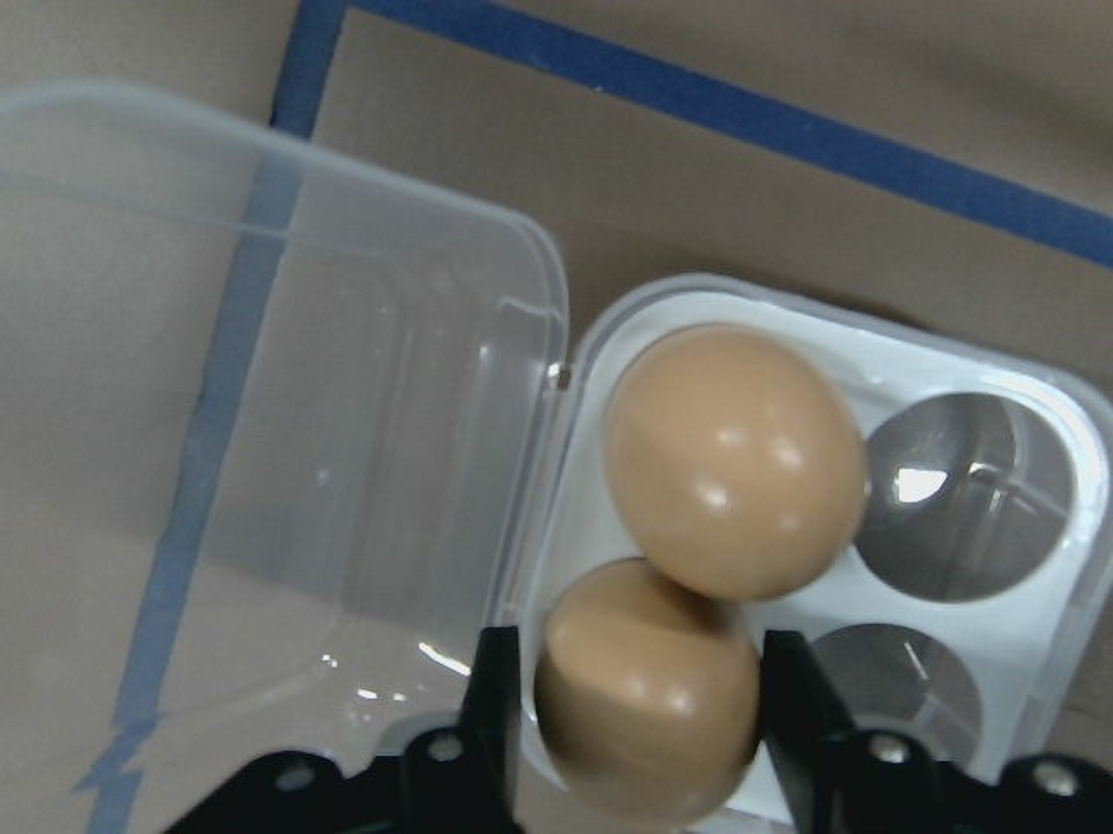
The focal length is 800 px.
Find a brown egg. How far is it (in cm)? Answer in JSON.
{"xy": [647, 669], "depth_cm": 13.0}
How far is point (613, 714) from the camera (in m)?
0.130
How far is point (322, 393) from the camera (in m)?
0.183
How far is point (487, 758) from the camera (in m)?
0.109
